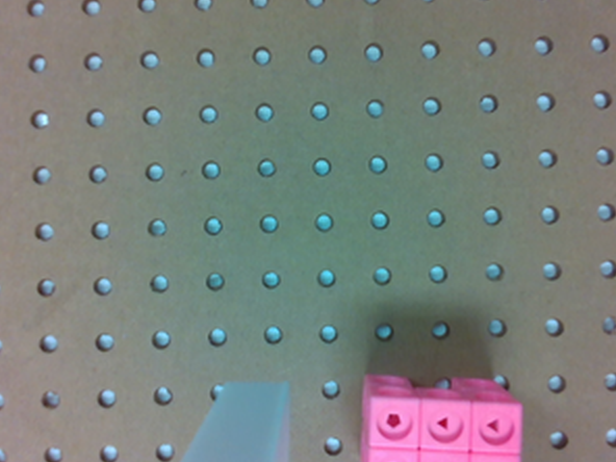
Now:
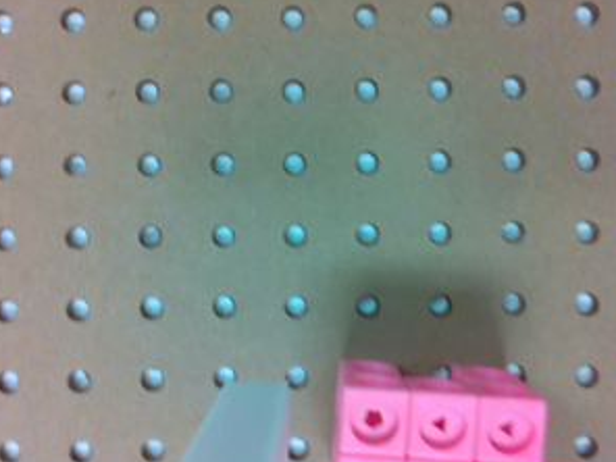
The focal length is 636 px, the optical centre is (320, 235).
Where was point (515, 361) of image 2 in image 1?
[500, 373]
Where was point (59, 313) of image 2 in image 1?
[146, 343]
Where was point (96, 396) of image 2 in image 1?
[177, 407]
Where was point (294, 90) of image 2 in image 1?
[323, 166]
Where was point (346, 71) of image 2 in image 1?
[363, 151]
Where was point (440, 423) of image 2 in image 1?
[443, 422]
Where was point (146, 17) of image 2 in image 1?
[209, 114]
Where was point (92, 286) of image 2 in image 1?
[171, 321]
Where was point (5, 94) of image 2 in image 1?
[101, 175]
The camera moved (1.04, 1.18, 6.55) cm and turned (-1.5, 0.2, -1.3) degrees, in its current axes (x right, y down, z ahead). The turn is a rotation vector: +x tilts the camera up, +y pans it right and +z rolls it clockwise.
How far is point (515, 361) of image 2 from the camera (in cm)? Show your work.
In image 1: (500, 373)
Lens distortion: small
Without the rotation = (500, 373) rotated by (1.5, -0.2, 1.3) degrees = (494, 360)
Parallax in x = 494 - 515 = -21 px
Pixels from centre = 494 - 320 = 174 px
Depth = (focal length × move right - pixels from centre × move ahead) / parallax = (636 × 1.04 - 174 × 6.55) / (-21) = (661.44 - 1139.7) / (-21) = -478.26 / (-21) = 22.8 cm
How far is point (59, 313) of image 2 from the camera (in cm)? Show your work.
In image 1: (146, 343)
Lens distortion: small
Without the rotation = (146, 343) rotated by (1.5, -0.2, 1.3) degrees = (142, 322)
Parallax in x = 142 - 59 = 83 px
Pixels from centre = 142 - 320 = -178 px
Depth = (focal length × move right - pixels from centre × move ahead) / parallax = (636 × 1.04 - (-178) × 6.55) / 83 = (661.44 - (-1165.9)) / 83 = 1827.34 / 83 = 22.0 cm
